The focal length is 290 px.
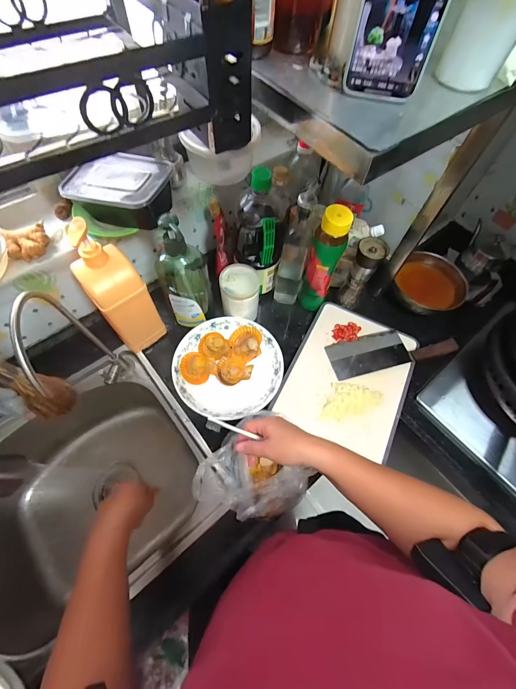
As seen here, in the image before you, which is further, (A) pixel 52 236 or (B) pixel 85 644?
(A) pixel 52 236

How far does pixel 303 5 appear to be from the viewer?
31.1 cm

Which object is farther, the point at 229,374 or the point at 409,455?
the point at 409,455

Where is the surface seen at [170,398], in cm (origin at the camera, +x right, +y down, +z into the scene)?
(-18.1, 11.2, 60.4)

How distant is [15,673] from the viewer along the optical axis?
1.359 feet

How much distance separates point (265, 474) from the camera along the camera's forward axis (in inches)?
20.93

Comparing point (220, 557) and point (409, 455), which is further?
point (409, 455)

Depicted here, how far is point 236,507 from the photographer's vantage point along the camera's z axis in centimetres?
48.8

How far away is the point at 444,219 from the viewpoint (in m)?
0.774

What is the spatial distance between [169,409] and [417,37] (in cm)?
62.1

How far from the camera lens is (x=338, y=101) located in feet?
1.033

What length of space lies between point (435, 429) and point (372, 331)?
0.775 feet

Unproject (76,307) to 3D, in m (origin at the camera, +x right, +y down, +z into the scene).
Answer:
(-0.370, -0.076, 0.592)

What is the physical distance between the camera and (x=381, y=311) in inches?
28.02

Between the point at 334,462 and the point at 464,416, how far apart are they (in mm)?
385

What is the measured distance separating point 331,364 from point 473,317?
19.06 inches

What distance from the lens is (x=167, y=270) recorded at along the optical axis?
20.73 inches

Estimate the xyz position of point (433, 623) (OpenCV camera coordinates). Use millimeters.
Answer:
(118, 188, 195)

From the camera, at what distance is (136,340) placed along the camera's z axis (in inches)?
24.07

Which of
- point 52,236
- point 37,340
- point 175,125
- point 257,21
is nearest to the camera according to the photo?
point 175,125

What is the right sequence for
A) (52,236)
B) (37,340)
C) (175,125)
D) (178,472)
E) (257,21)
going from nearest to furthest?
(175,125) → (257,21) → (52,236) → (37,340) → (178,472)

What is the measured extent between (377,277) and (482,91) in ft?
1.290

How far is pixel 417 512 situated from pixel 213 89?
1.618 ft
